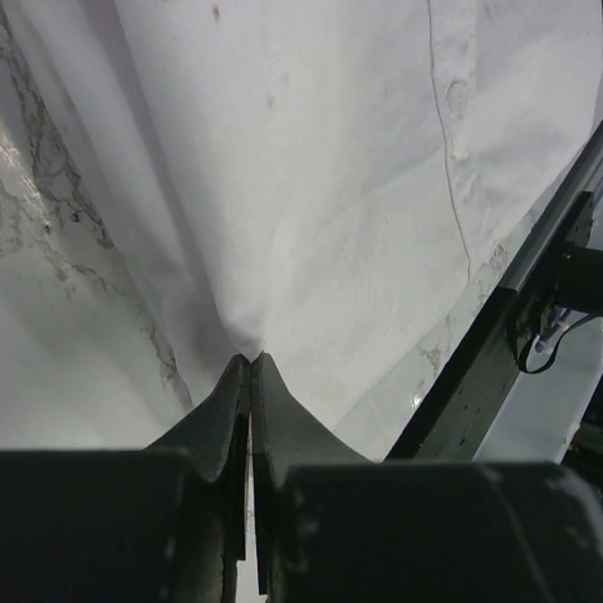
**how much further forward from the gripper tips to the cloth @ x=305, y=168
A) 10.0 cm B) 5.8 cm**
B) 5.8 cm

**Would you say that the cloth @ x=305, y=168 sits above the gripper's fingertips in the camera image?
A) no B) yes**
B) yes

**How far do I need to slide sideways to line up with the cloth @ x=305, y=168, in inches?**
Right: 0.7 in

